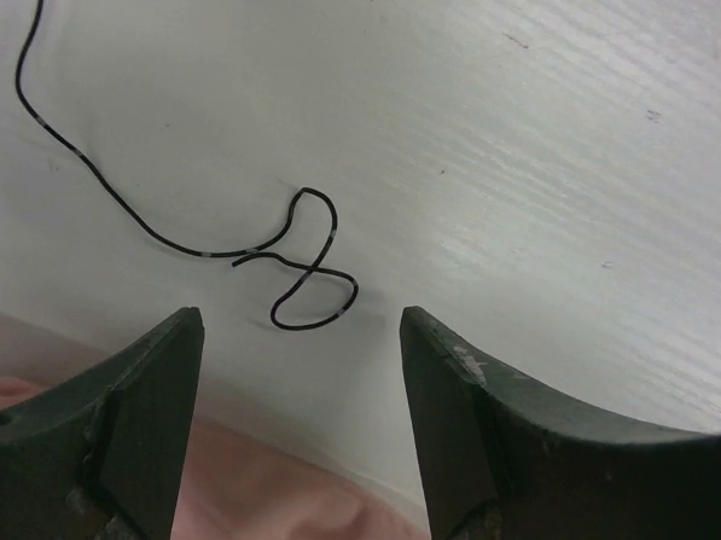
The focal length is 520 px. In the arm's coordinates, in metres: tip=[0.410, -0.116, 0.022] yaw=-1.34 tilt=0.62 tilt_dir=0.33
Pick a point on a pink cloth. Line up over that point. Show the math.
Pink cloth: pixel (255, 494)
Going straight down, the gripper lands at: (304, 302)
Error right in the image ≈ -0.014 m
Error up in the image ≈ -0.056 m
Image right, in the arm's axes = (cos(yaw), sin(yaw)) = (cos(-1.34), sin(-1.34)) = (0.229, -0.973)
Image up, in the arm's axes = (-sin(yaw), cos(yaw)) = (0.973, 0.229)
Move = error right × image right + error up × image up = -0.014 × (0.229, -0.973) + (-0.056) × (0.973, 0.229) = (-0.058, 0.001) m
New position = tip + move = (0.410, -0.116) + (-0.058, 0.001) = (0.352, -0.115) m
Length of the move = √((-0.058)² + 0.001²) = 0.058 m
Lined up already (within 0.02 m)? 0.058 ≥ 0.02, so no
